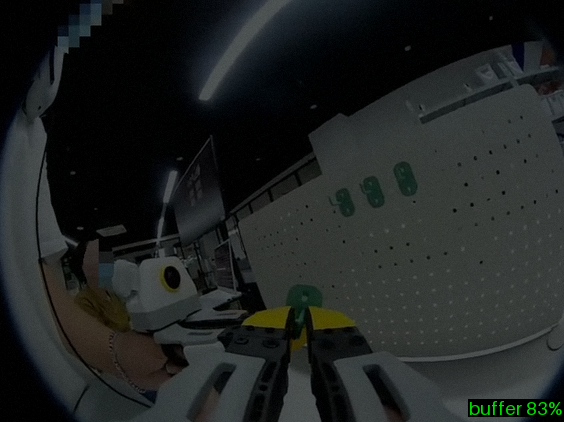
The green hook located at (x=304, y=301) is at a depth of 12 cm.
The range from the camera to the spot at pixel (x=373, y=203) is 25 cm.
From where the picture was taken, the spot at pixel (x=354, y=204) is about 28 cm away.
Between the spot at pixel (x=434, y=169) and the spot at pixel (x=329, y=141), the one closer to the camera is the spot at pixel (x=434, y=169).
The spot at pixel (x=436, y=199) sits 18 cm from the camera.
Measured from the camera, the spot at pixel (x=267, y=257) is 46 cm away.
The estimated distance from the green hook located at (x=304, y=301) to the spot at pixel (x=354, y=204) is 20 cm.
